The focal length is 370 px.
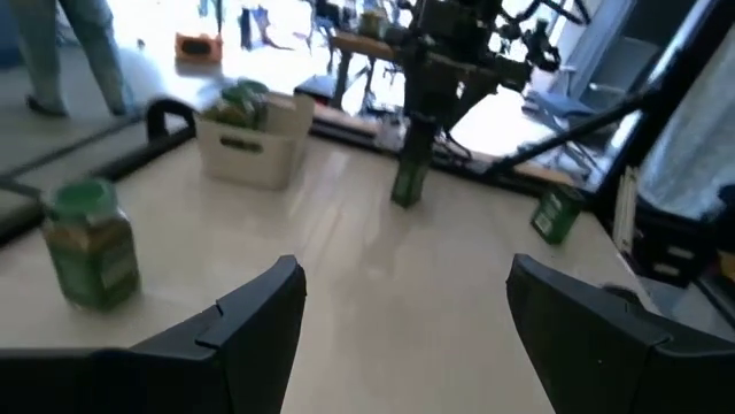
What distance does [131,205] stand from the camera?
43.9cm

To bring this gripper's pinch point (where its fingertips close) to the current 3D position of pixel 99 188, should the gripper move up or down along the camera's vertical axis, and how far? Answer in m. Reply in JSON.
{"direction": "up", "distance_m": 0.037}

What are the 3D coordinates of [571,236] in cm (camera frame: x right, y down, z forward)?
(32.0, 4.0, 59.1)

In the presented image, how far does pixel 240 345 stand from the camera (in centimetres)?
6.4

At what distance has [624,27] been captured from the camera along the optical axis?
305.4cm

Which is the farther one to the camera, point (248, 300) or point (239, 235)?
point (239, 235)

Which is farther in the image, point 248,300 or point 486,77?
point 486,77

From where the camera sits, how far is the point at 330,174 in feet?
1.960

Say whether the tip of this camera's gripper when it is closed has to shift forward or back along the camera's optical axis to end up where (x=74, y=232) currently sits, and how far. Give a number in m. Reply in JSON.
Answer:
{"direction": "forward", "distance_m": 0.162}

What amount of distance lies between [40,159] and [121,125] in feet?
1.601

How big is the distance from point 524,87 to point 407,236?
22.8 centimetres

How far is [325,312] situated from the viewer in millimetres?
369

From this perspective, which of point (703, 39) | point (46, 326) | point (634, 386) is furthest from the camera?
point (703, 39)

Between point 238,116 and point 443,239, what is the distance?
1.098 ft

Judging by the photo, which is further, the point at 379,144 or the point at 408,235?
the point at 379,144

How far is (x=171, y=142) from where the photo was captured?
562mm

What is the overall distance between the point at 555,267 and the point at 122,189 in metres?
0.577

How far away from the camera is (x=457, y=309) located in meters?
0.407

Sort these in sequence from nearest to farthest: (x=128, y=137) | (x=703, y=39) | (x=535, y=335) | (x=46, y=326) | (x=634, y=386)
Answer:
1. (x=634, y=386)
2. (x=535, y=335)
3. (x=46, y=326)
4. (x=703, y=39)
5. (x=128, y=137)

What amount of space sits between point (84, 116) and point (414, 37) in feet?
7.922

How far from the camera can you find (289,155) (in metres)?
0.506

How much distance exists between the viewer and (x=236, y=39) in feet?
9.826

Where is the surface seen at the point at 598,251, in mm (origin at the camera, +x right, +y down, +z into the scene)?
(353, 62, 572)

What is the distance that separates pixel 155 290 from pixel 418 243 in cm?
30.4

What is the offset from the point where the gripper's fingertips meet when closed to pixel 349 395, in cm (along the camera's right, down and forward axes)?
(-2.7, 13.1, 19.3)

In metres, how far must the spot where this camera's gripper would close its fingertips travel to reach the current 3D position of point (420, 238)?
0.398

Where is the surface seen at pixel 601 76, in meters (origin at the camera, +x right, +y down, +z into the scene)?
(1.988, -1.160, 3.179)
